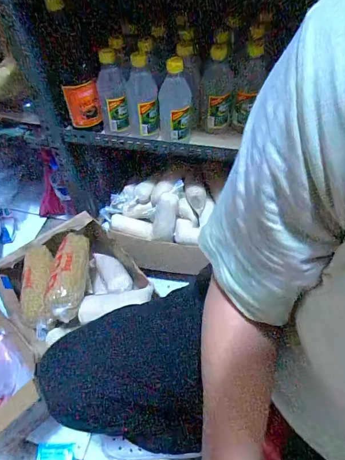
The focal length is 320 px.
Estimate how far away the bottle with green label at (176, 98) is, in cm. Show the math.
Edges: (174, 55), (179, 141)
True span ≈ 17.0 cm
Apparent span = √((179 − 174)² + (141 − 55)²) = 86 px
Distance = focal length × true span / apparent span = 320 × 17.0 / 86 = 63.3 cm
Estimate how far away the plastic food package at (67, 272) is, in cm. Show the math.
Edges: (80, 233), (59, 322)
True span ≈ 19.6 cm
Apparent span = √((80 − 59)² + (322 − 233)²) = 91 px
Distance = focal length × true span / apparent span = 320 × 19.6 / 91 = 68.9 cm
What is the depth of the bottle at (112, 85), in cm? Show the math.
Edges: (107, 47), (115, 133)
True span ≈ 17.9 cm
Apparent span = √((115 − 107)² + (133 − 47)²) = 86 px
Distance = focal length × true span / apparent span = 320 × 17.9 / 86 = 66.6 cm
